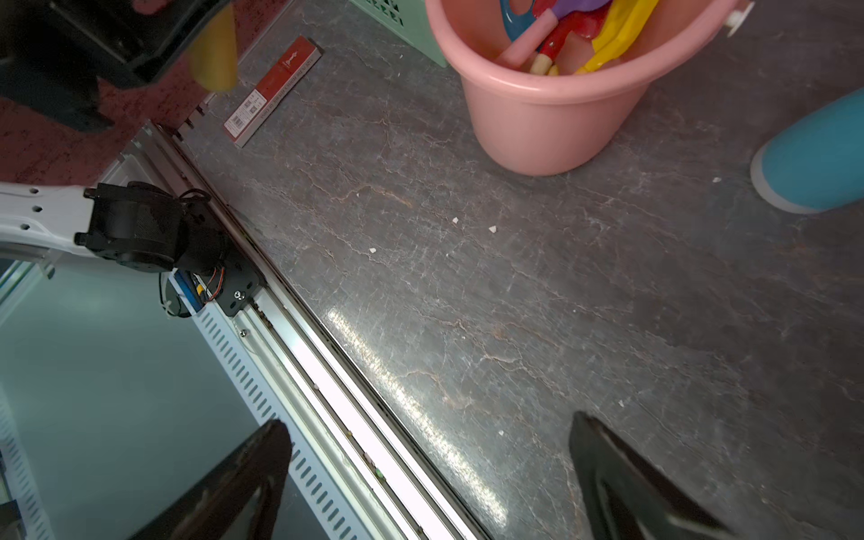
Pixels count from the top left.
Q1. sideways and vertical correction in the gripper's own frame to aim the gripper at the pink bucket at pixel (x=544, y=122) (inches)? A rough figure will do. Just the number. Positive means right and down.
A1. 4, -3

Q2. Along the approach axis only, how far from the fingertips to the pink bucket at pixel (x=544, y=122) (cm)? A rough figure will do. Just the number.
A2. 20

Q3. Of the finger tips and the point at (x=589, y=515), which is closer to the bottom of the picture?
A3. the point at (x=589, y=515)

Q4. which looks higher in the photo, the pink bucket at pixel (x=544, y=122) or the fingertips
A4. the pink bucket at pixel (x=544, y=122)

